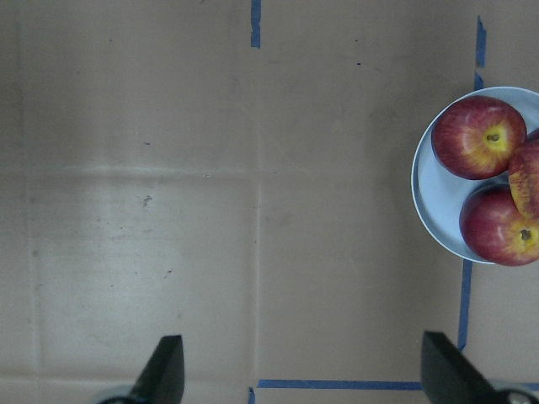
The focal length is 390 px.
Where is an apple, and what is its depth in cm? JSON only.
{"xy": [480, 130], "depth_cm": 34.3}
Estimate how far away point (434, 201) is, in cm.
41.5
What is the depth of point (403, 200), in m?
0.420
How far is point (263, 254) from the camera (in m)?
0.426
